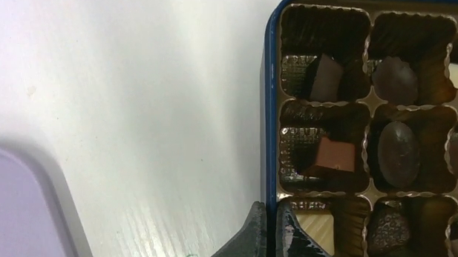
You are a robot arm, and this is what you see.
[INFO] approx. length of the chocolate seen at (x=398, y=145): 3.4cm.
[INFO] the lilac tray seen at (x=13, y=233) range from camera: 17.0cm.
